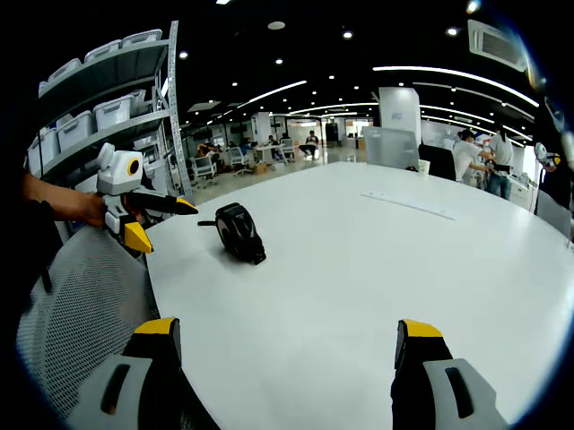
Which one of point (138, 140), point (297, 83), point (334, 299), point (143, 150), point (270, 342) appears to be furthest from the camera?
point (297, 83)

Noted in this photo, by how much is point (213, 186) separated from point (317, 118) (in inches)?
133.63

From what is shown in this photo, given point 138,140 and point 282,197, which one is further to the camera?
point 138,140

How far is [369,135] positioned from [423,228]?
949 mm

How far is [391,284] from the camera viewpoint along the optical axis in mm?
222

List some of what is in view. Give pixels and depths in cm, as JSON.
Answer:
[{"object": "tape measure", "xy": [239, 232], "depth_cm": 29.0}]

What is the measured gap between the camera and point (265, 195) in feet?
1.947

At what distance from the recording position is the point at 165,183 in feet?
3.283

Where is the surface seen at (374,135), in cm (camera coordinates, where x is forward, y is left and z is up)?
(104.4, -54.6, 59.7)

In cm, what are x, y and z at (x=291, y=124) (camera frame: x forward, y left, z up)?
(477.8, -4.2, 288.1)

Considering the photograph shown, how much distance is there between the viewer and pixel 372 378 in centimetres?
11.9

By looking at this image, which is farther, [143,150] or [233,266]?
[143,150]

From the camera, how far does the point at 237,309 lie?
0.692 feet

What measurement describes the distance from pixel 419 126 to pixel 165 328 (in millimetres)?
5223

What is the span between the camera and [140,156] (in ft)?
0.680

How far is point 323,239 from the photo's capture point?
0.338m

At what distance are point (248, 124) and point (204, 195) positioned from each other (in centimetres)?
300.6

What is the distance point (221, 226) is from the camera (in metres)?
0.319
